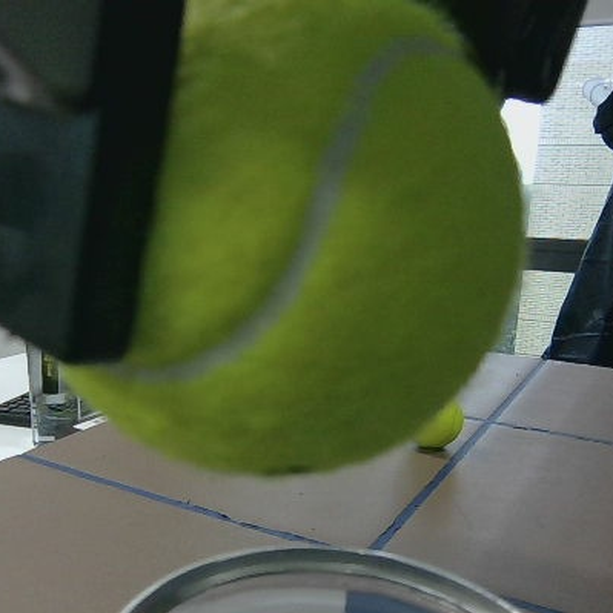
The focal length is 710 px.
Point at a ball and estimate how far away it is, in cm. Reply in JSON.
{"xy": [332, 260], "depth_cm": 10.0}
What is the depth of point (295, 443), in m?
0.111
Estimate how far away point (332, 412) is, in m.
0.109
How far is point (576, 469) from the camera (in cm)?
75.5
